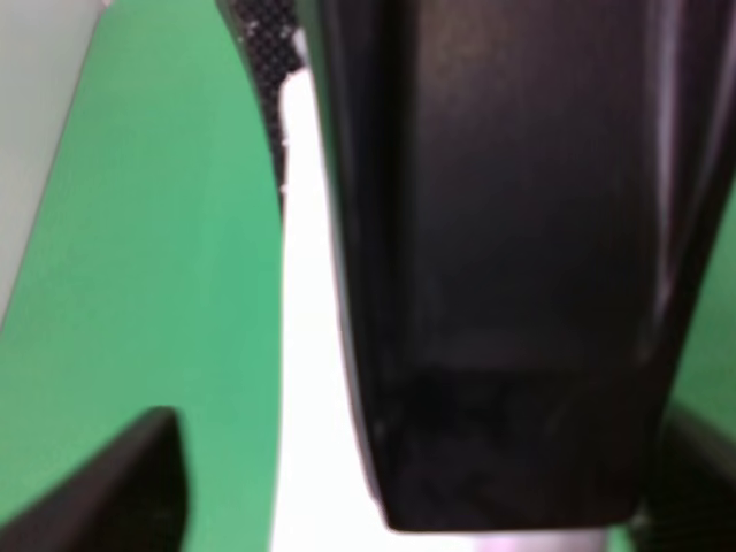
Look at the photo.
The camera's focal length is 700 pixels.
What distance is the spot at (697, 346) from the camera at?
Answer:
About 10 in.
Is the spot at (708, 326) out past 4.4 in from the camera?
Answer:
Yes.
